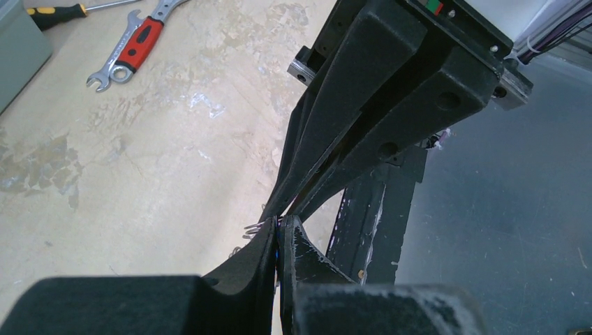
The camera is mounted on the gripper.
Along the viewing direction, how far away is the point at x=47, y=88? 46.8 centimeters.
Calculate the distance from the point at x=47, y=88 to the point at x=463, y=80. 59.0 centimeters.
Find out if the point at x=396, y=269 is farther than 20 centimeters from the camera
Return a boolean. True
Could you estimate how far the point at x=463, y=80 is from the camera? 9.8 centimeters.
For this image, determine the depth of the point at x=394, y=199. 50.2 centimeters.
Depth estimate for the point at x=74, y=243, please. 41.0 centimeters.
